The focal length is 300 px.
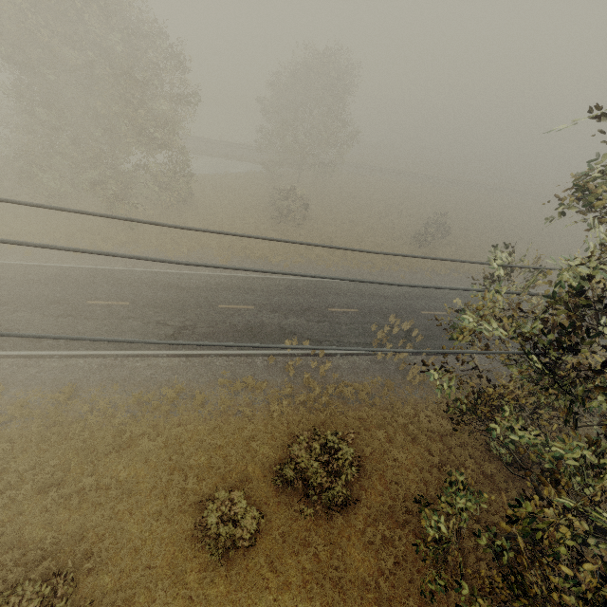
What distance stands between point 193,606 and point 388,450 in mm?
9370

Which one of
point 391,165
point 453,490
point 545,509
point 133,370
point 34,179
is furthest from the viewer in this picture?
point 391,165

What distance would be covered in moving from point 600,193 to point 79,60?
25.3 m

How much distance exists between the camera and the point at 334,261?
2631cm

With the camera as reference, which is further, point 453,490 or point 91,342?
point 91,342

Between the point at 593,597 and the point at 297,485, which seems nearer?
the point at 593,597

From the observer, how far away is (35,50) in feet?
61.7

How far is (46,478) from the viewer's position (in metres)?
11.3

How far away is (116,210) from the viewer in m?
21.5

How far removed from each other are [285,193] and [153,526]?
2617 centimetres

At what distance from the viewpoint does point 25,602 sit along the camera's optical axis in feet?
24.5

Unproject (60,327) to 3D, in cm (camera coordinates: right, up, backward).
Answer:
(-1291, -128, -1611)

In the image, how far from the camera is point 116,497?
453 inches

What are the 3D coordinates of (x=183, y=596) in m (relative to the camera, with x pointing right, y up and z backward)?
(-3.91, -9.54, -9.90)

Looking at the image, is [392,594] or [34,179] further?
[34,179]

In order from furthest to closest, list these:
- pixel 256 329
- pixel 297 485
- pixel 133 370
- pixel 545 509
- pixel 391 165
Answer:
pixel 391 165 → pixel 256 329 → pixel 133 370 → pixel 297 485 → pixel 545 509

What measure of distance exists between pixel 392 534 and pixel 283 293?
14.7 metres

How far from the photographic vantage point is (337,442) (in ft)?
38.4

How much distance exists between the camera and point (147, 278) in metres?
20.2

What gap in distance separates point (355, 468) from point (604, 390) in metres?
9.17
